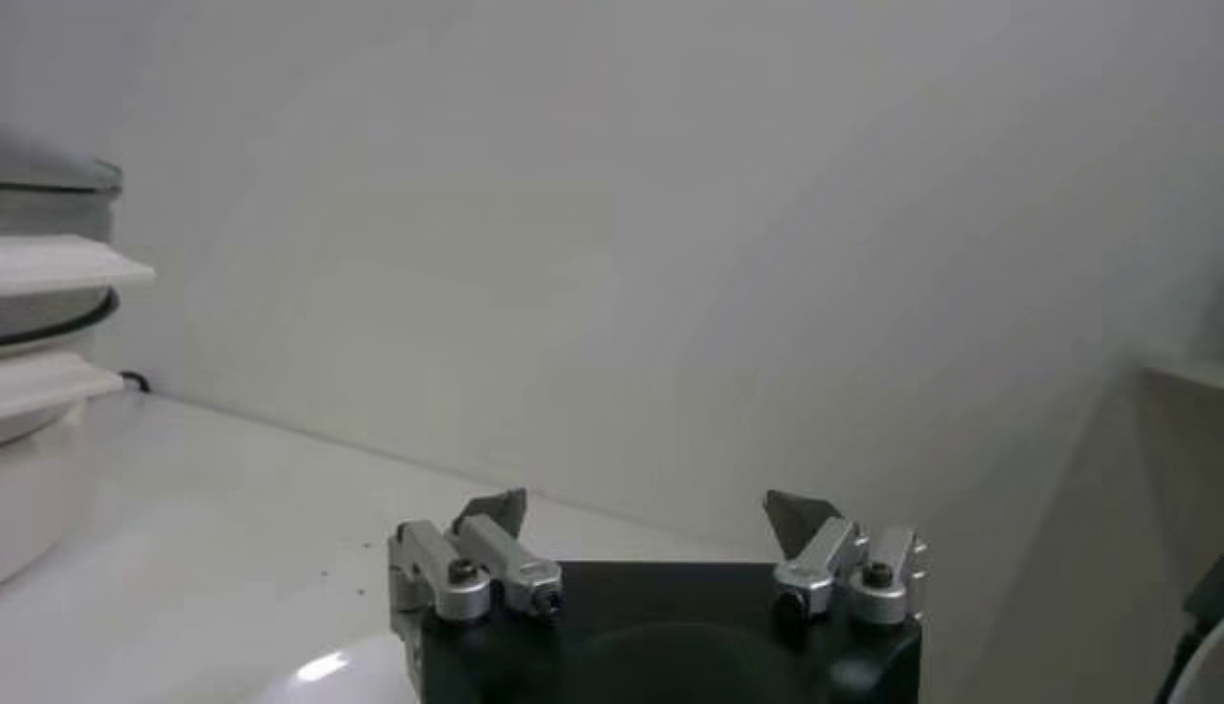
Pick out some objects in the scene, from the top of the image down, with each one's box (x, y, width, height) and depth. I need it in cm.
white shelf: [0, 233, 155, 64], 27.3 cm
black cable: [0, 289, 120, 59], 37.6 cm
white shelf: [0, 352, 124, 67], 29.4 cm
white plastic container: [0, 402, 88, 180], 35.0 cm

